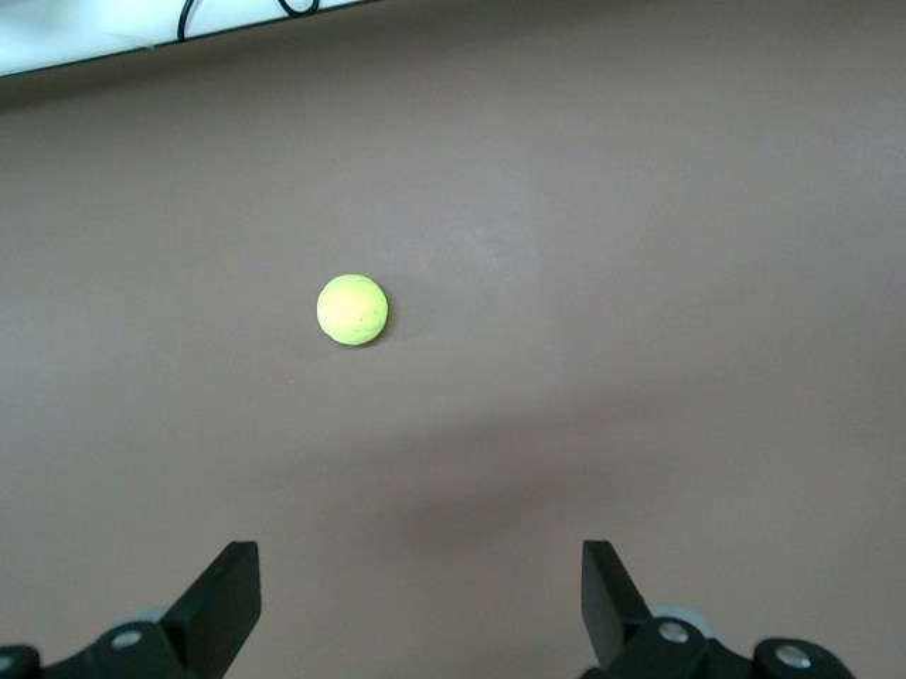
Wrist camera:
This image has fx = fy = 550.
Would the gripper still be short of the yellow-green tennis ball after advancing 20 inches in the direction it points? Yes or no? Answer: no
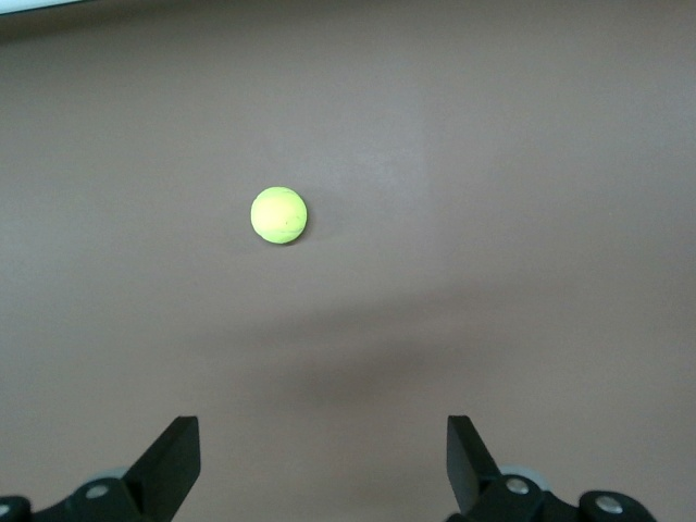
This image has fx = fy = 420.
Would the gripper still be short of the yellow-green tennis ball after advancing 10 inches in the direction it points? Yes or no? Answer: yes
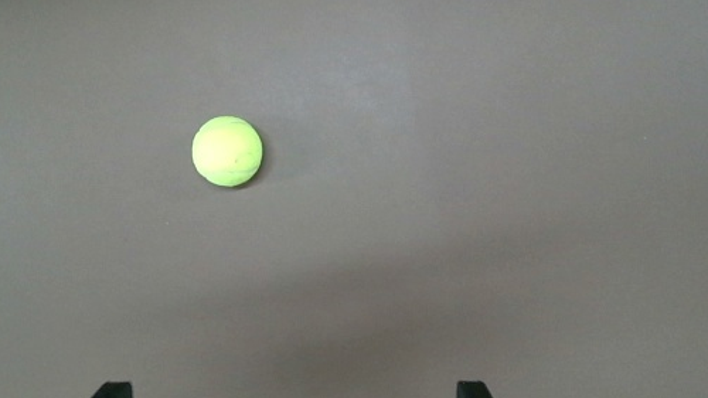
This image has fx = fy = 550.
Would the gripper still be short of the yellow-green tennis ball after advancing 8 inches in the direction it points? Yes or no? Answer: yes
